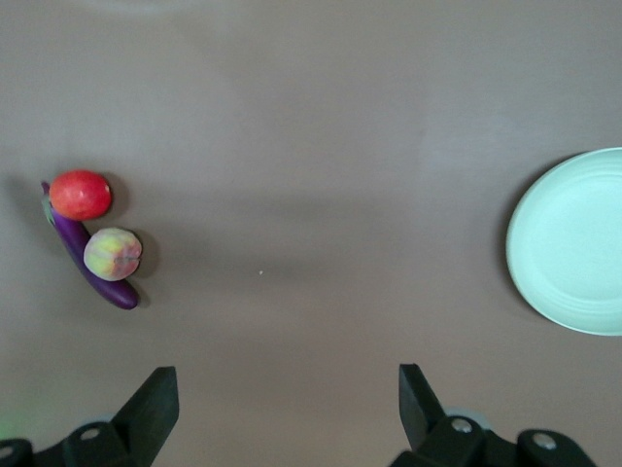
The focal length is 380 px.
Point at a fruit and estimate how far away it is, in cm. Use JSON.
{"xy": [81, 197], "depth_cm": 54.0}
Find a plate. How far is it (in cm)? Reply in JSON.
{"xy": [565, 233], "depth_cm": 46.4}
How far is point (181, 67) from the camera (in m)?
0.540
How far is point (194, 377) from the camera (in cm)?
61.8
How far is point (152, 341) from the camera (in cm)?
62.5
